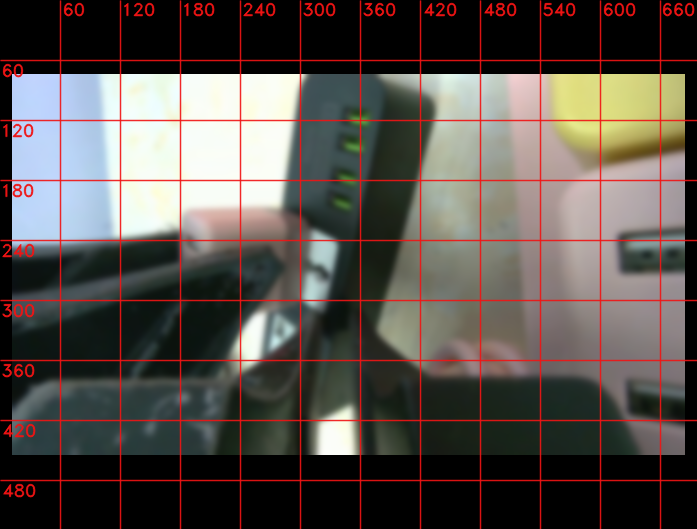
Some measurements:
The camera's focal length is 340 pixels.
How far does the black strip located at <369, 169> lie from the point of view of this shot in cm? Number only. 12.1
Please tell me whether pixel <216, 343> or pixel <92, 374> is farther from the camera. pixel <216, 343>
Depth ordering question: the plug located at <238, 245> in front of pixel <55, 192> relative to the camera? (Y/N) Y
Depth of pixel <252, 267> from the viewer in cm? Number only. 12.1
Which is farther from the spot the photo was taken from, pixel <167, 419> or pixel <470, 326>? pixel <470, 326>
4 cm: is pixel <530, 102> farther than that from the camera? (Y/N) Y
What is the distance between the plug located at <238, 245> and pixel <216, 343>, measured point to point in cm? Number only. 3.6
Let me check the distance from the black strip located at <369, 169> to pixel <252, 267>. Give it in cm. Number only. 5.4
